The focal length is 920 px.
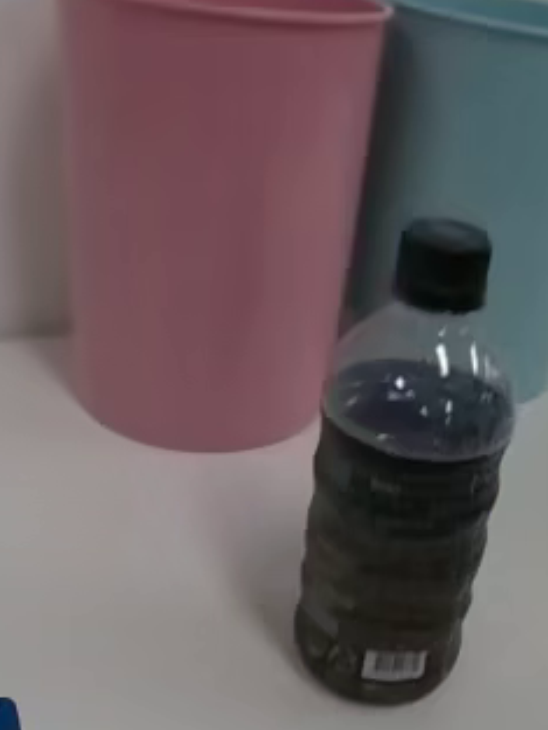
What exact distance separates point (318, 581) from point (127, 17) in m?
0.250

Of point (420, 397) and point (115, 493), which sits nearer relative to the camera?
point (420, 397)

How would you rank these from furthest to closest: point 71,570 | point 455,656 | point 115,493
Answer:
point 115,493, point 71,570, point 455,656

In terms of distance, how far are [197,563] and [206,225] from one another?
0.160m

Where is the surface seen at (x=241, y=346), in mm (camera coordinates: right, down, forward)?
(-16, -9, 483)

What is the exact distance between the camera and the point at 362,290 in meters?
0.589

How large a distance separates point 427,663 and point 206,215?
0.759 ft

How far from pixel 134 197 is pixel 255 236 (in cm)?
5.9

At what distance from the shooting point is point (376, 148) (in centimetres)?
54.5

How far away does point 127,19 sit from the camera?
16.20 inches

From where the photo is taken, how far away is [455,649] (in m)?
0.352

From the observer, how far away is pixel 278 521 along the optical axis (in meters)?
0.459

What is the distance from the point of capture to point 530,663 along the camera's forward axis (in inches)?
14.65

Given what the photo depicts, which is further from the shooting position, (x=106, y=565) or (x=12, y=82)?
(x=12, y=82)

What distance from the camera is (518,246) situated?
1.747 feet

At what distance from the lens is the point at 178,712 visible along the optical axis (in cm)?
34.2

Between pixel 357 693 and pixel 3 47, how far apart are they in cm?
39.5

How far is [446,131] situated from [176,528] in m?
0.259

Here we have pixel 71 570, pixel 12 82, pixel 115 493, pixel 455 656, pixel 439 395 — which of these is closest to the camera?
pixel 439 395

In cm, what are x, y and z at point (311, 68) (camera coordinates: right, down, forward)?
(1.8, -13.2, 42.7)

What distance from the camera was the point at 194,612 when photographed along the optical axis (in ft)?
1.295

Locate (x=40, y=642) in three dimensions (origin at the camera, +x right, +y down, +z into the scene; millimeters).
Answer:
(-95, 113, 375)
